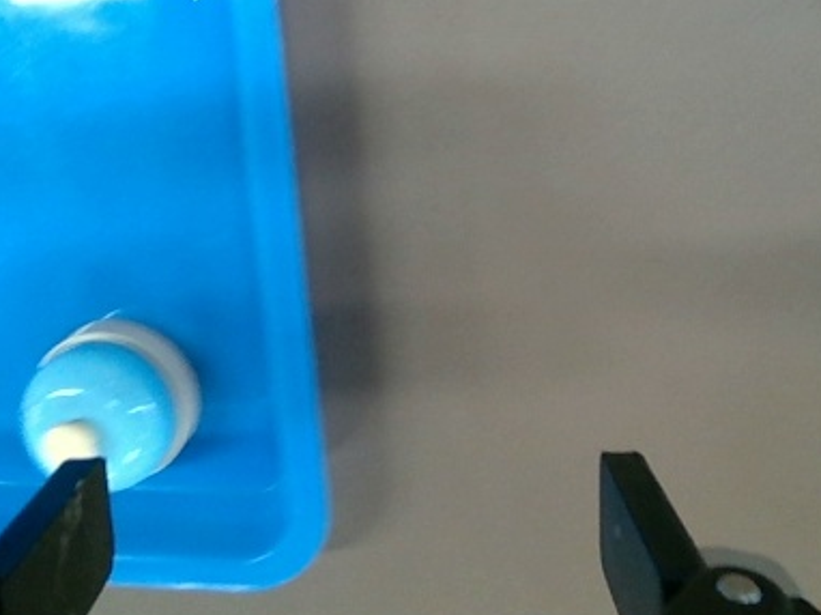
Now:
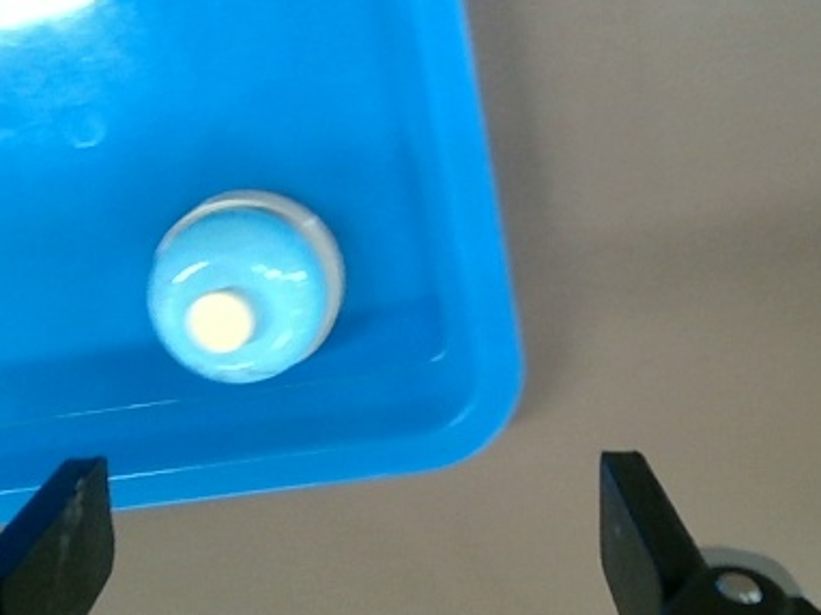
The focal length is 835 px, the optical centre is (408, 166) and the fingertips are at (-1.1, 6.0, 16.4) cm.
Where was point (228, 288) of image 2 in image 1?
[81, 419]
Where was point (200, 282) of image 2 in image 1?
[59, 410]
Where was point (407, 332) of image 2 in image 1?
[246, 459]
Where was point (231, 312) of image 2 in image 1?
[81, 438]
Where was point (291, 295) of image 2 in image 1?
[138, 425]
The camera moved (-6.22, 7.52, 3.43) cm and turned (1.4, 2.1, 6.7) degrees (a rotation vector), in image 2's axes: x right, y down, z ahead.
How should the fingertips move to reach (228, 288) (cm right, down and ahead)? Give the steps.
In image 1: (81, 419)
Lens distortion: small
Without the rotation = (81, 419) rotated by (-1.4, -2.1, -6.7) degrees = (76, 485)
Shift in y = 485 - 288 = 197 px
Pixels from centre = 485 - 166 = 319 px
Depth = (focal length * move down - pixels from centre * move ahead) / shift = (835 * 7.52 - 319 * 3.43) / 197 = (6279.2 - 1094.17) / 197 = 5185.03 / 197 = 26.3 cm
Right of the camera = (x - centre x) * depth / focal length = (228 - 408) * 26.3 / 835 = -5.7 cm
Down from the camera = (y - centre y) * depth / focal length = (288 - 166) * 26.3 / 835 = 3.8 cm
From the fingertips = (right, down, depth) - fingertips = (-5.7, 3.8, 26.3) - (-1.1, 6.0, 16.4) = (-4.6, -2.2, 9.9) cm
Between the fingers? no
